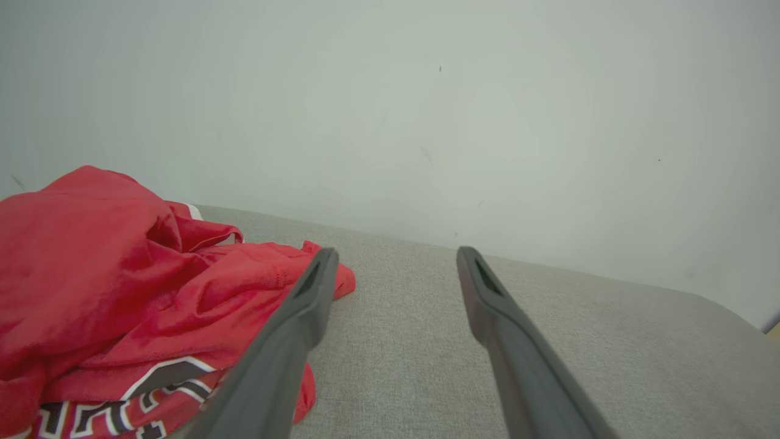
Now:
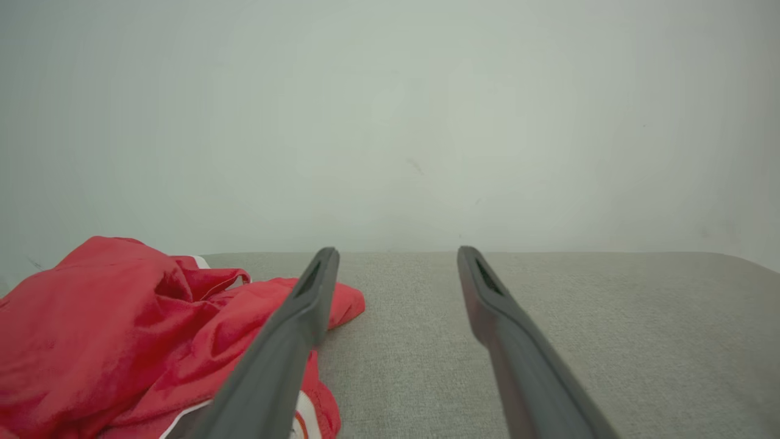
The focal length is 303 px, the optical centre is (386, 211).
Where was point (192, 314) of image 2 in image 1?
[181, 265]
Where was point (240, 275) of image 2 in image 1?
[233, 233]
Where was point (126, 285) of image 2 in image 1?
[116, 223]
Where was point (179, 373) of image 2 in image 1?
[159, 324]
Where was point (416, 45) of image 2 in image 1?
[449, 31]
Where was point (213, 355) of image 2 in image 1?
[199, 312]
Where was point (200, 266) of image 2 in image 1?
[193, 216]
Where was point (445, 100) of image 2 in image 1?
[467, 93]
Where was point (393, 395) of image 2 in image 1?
[371, 380]
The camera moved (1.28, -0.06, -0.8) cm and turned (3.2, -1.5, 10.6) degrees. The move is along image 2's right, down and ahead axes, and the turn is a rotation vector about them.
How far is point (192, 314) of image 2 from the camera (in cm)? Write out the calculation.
Same point in image 1: (181, 265)
Lens distortion: small
With the camera's turn undone = (181, 265) rotated by (-3.2, 1.5, -10.6) degrees = (204, 318)
Parallax in x = 204 - 192 = 12 px
Pixels from centre = 204 - 386 = -182 px
Depth = (focal length × move right - pixels from centre × move ahead) / parallax = (303 × 1.28 - (-182) × (-0.8)) / 12 = (387.84 - 145.6) / 12 = 242.24 / 12 = 20.2 cm
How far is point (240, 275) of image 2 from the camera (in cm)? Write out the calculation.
Same point in image 1: (233, 233)
Lens distortion: small
With the camera's turn undone = (233, 233) rotated by (-3.2, 1.5, -10.6) degrees = (250, 277)
Parallax in x = 250 - 240 = 10 px
Pixels from centre = 250 - 386 = -136 px
Depth = (focal length × move right - pixels from centre × move ahead) / parallax = (303 × 1.28 - (-136) × (-0.8)) / 10 = (387.84 - 108.8) / 10 = 279.04 / 10 = 27.9 cm
